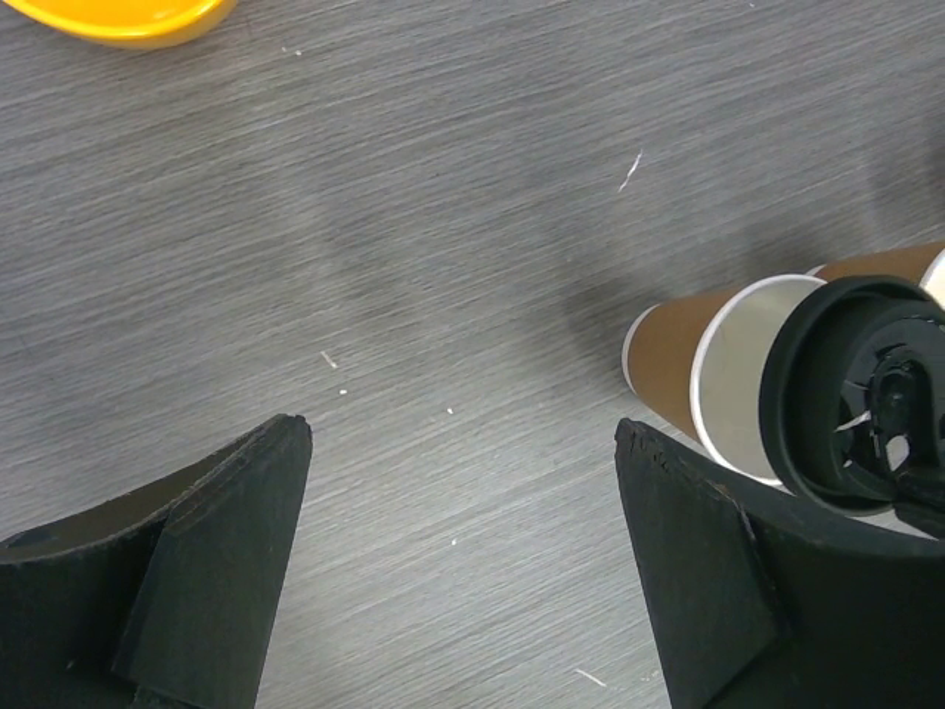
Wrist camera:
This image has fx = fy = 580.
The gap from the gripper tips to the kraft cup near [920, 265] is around 0.23 m.
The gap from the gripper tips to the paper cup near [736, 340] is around 0.13 m.
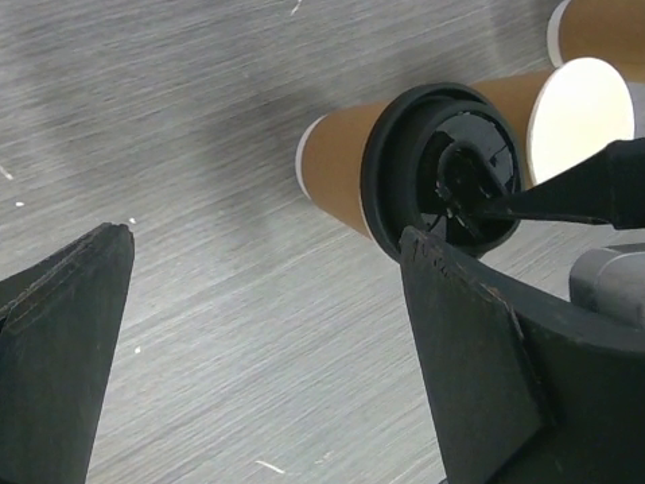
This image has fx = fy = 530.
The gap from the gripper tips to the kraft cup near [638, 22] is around 0.31 m.
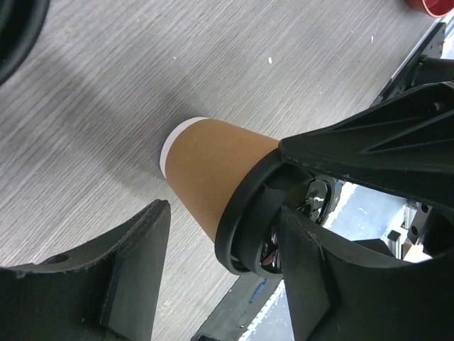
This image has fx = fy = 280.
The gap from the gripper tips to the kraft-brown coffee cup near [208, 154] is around 0.03 m.
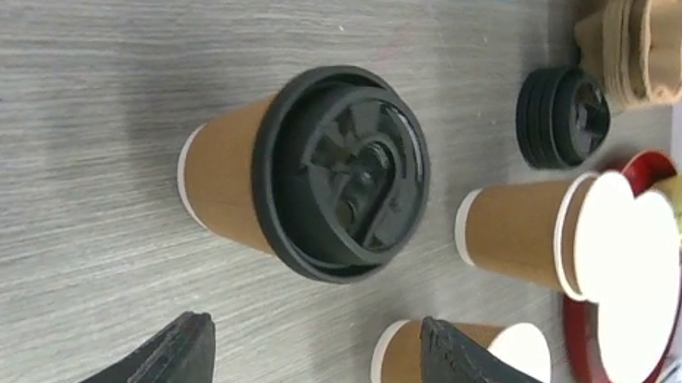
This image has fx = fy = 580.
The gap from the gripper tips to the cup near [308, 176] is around 0.07 m.
